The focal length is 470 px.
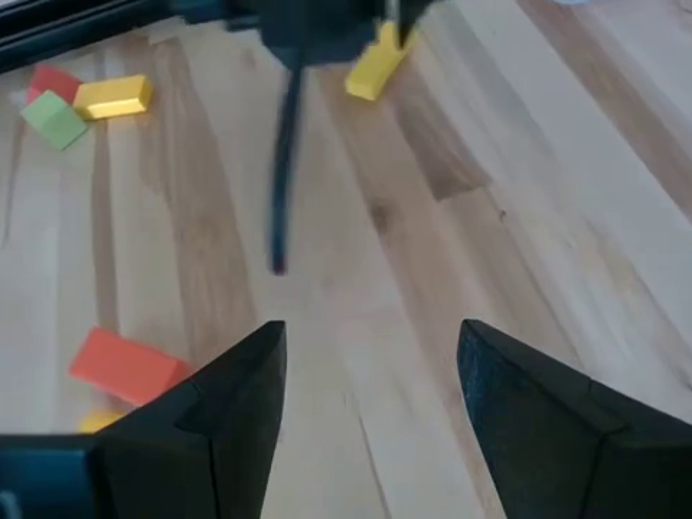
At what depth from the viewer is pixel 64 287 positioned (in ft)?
1.04

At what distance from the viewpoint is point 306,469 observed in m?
0.24

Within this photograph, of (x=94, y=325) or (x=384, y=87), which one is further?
(x=384, y=87)

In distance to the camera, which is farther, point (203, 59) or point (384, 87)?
point (203, 59)

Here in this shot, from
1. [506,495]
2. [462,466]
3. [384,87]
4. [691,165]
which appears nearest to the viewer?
[506,495]

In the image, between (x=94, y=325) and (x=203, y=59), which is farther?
(x=203, y=59)

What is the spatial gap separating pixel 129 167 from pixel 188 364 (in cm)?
17.5

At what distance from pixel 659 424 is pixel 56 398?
1.040 feet

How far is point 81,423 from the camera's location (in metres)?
0.27

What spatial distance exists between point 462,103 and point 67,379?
32.9cm

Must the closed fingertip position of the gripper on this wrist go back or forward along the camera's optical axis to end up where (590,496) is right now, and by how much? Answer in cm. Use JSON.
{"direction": "back", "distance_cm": 4.7}

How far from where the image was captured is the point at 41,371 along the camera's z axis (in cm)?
29.0

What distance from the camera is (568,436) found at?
6.6cm

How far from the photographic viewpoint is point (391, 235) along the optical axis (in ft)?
0.99

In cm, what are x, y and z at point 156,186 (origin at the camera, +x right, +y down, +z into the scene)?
(-14.4, -5.5, 34.9)

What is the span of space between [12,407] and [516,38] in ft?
1.45

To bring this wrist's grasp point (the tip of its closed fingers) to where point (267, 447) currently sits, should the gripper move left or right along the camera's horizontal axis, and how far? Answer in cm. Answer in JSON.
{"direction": "left", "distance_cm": 2.2}

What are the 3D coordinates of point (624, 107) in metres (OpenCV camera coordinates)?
(0.191, -0.105, 0.326)

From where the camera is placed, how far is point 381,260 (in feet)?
0.97

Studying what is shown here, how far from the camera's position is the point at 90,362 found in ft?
0.84

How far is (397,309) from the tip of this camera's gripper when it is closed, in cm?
17.2

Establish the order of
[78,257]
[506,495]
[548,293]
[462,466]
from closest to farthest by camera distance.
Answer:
[506,495]
[462,466]
[548,293]
[78,257]

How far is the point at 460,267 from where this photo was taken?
28.7 centimetres

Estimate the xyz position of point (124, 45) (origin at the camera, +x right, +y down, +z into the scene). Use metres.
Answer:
(-0.211, -0.204, 0.435)

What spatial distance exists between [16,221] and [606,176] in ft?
1.40

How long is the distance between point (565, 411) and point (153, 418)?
0.188ft

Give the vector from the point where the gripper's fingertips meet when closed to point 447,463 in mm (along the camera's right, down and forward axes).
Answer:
(45, 85, 129)
